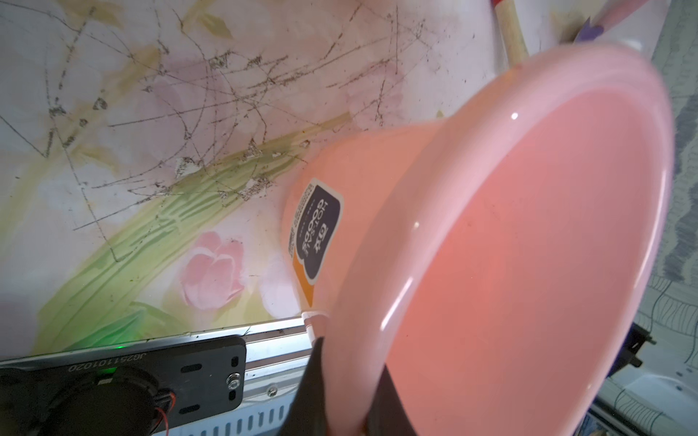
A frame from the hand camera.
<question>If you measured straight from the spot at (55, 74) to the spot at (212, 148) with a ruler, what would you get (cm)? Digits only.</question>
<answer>8.9</answer>
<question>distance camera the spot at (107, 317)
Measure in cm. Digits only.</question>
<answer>18.5</answer>
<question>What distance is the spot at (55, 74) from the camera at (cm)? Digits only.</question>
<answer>14.6</answer>
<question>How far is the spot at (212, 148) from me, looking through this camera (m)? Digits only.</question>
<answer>0.191</answer>
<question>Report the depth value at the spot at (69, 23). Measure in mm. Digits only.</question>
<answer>144</answer>
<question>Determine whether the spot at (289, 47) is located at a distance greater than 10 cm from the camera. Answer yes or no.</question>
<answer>yes</answer>
